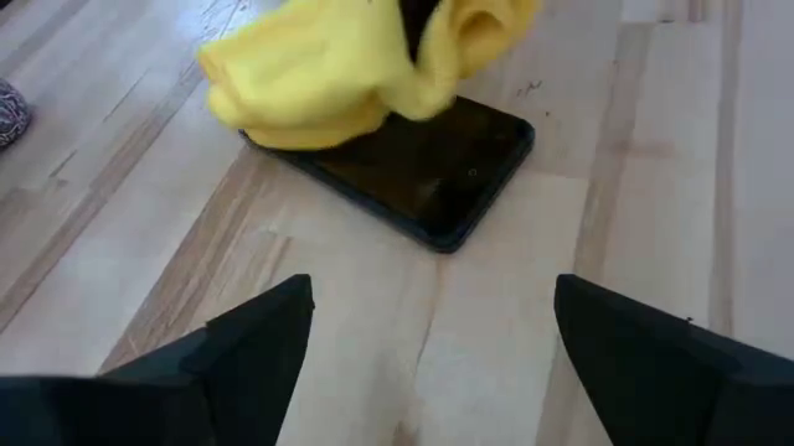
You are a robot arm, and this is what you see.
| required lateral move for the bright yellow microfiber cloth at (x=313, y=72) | Left |
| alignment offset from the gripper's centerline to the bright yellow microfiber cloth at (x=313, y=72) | Left: 4.6 centimeters, up: 5.9 centimeters |
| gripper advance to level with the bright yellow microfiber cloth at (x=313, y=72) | 7.8 centimeters |
